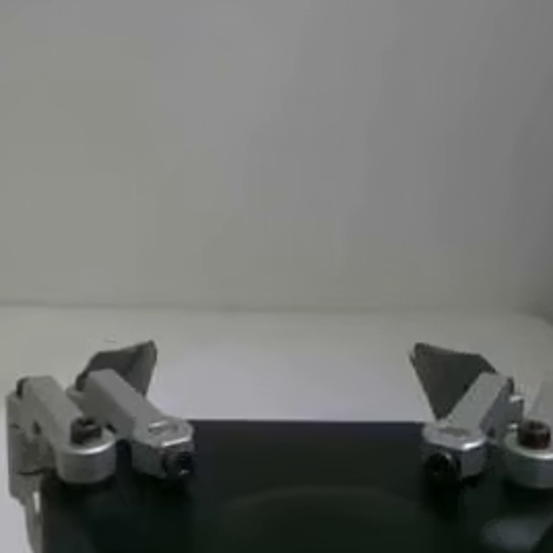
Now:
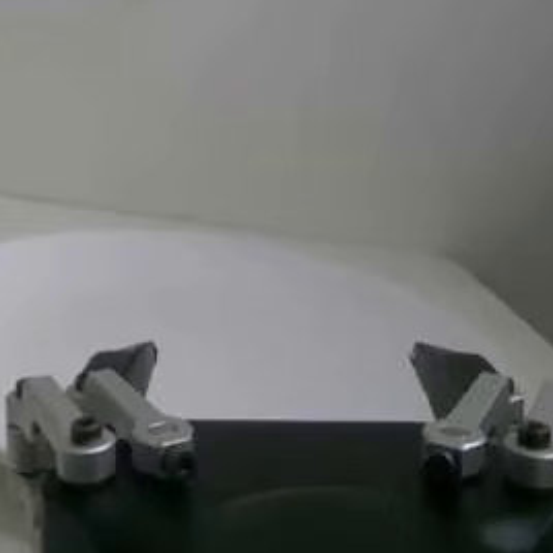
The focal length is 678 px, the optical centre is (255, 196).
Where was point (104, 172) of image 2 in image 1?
[147, 269]
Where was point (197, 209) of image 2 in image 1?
[249, 296]
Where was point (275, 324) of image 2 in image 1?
hidden
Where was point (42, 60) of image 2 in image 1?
[68, 163]
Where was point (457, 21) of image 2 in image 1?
[509, 56]
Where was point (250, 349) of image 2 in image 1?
hidden
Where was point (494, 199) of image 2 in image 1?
out of view
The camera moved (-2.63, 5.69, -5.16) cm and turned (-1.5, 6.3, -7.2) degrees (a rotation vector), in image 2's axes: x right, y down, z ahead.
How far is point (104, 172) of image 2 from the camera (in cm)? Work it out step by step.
Match in image 1: (147, 269)
Lens distortion: small
Without the rotation = (147, 269) rotated by (1.5, -6.3, 7.2) degrees = (62, 234)
Shift in y = 234 - 172 = 62 px
Pixels from centre = 234 - 196 = 38 px
Depth = (focal length * move down - pixels from centre * move ahead) / shift = (678 * 5.69 - 38 * (-5.16)) / 62 = (3857.82 - (-196.08)) / 62 = 4053.9 / 62 = 65.4 cm
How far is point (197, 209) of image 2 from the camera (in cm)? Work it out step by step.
Match in image 1: (249, 296)
Lens distortion: small
Without the rotation = (249, 296) rotated by (1.5, -6.3, 7.2) degrees = (163, 272)
Shift in y = 272 - 209 = 63 px
Pixels from centre = 272 - 196 = 76 px
Depth = (focal length * move down - pixels from centre * move ahead) / shift = (678 * 5.69 - 76 * (-5.16)) / 63 = (3857.82 - (-392.16)) / 63 = 4249.98 / 63 = 67.5 cm
